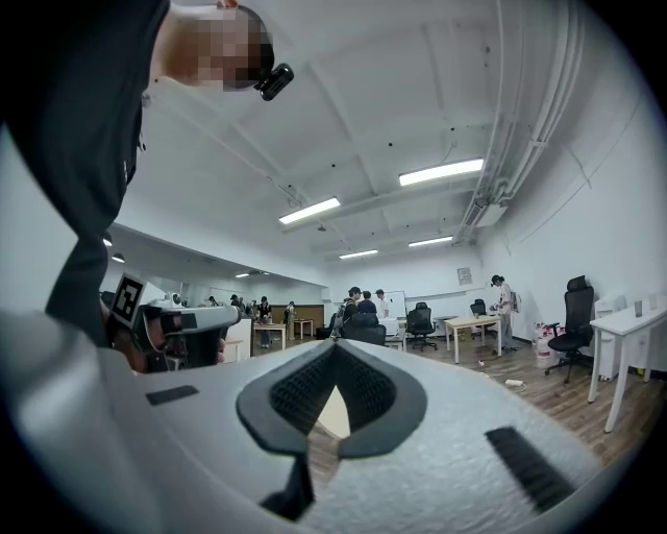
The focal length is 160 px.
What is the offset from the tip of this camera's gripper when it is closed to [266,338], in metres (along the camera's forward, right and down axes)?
(4.509, -2.189, 2.437)

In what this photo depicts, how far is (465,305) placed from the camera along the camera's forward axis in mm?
4307

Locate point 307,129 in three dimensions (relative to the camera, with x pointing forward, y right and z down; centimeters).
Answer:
(207.2, -41.0, -213.8)

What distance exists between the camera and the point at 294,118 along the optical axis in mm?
1868

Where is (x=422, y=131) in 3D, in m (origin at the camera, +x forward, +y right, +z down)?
(1.949, 1.482, -2.169)

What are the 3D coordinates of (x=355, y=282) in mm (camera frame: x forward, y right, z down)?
(6272, 911, 799)

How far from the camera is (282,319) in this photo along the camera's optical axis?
640.9cm

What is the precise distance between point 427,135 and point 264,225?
4306 millimetres

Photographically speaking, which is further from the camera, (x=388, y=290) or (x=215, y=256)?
(x=388, y=290)

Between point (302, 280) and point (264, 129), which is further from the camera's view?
point (302, 280)

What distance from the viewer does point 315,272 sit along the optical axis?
6.20 meters

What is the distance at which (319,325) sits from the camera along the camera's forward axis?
6317 mm

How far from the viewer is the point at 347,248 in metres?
5.60

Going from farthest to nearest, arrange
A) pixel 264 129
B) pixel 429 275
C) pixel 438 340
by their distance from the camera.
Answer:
pixel 429 275, pixel 438 340, pixel 264 129

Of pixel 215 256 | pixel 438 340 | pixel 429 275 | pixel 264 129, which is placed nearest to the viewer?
pixel 264 129

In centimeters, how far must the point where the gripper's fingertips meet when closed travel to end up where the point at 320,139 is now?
302.7

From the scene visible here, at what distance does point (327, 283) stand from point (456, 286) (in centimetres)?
508.4

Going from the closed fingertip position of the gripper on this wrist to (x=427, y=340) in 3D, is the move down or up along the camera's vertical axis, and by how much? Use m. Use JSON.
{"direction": "down", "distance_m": 2.521}

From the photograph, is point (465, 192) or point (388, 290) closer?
point (465, 192)

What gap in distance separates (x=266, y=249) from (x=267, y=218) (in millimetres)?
926

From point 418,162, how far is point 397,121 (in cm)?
96.7

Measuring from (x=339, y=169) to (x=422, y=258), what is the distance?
4359 millimetres

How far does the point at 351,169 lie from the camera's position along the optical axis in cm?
287.2

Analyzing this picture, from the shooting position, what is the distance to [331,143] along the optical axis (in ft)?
7.63

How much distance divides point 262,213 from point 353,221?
2.65 metres

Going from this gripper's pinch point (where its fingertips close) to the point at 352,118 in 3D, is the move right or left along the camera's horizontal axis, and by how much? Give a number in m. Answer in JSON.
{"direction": "right", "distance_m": 0.304}

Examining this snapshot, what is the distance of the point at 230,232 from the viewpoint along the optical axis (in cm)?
321.3
